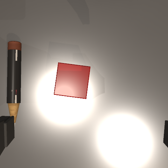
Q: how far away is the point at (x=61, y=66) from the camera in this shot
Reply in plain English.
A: That's 0.235 m.
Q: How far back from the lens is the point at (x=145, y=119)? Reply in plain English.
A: It's roughly 0.268 m from the lens.
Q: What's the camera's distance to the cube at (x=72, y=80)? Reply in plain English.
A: Maybe 0.234 m.
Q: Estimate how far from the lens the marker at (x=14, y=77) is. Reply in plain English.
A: 0.252 m or so.
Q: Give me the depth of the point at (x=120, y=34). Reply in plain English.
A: 0.275 m, roughly.
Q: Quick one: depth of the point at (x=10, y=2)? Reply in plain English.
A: It's roughly 0.275 m from the lens.
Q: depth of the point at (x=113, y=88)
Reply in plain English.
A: Roughly 0.270 m from the viewpoint.
